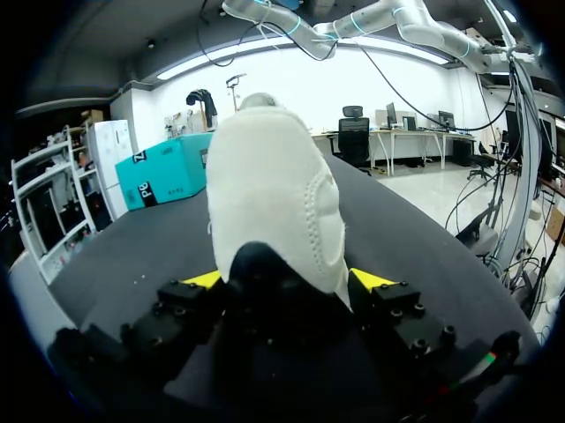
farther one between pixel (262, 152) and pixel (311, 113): Pixel (311, 113).
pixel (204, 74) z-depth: 8.6 ft.
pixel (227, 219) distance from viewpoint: 0.2 ft.
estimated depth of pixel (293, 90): 9.2 ft.
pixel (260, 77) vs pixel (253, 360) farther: Pixel (260, 77).
